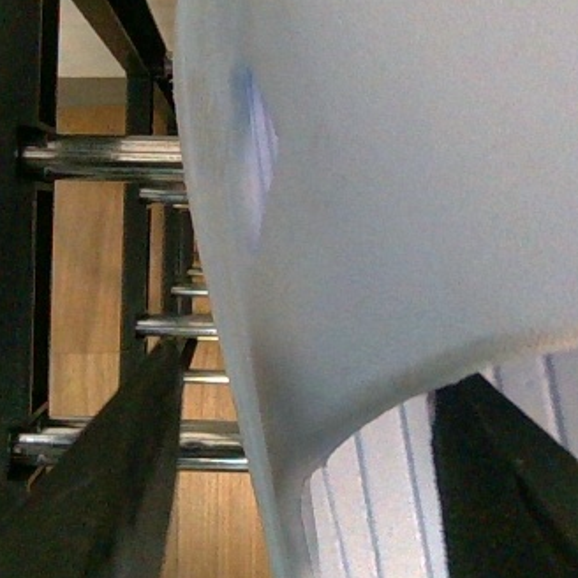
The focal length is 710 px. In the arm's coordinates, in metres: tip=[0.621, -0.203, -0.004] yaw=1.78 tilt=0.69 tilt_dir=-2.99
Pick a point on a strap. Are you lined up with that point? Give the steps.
Strap: at (487, 99)
Spot straight below the gripper: (298, 362)
Error right in the picture: about 0.019 m
Error up in the picture: about 0.033 m
Picture right, in the arm's axes = (cos(yaw), sin(yaw)) = (cos(1.78), sin(1.78)) = (-0.208, 0.978)
Picture up, in the arm's axes = (-sin(yaw), cos(yaw)) = (-0.978, -0.208)
Move = error right * picture right + error up * picture up = 0.019 * (-0.208, 0.978) + 0.033 * (-0.978, -0.208) = (-0.036, 0.012) m
New position = tip + move = (0.621, -0.203) + (-0.036, 0.012) = (0.585, -0.191) m
Length of the move = sqrt((-0.036)^2 + 0.012^2) = 0.038 m
Lined up (within 0.02 m)? 0.038 >= 0.02, so no
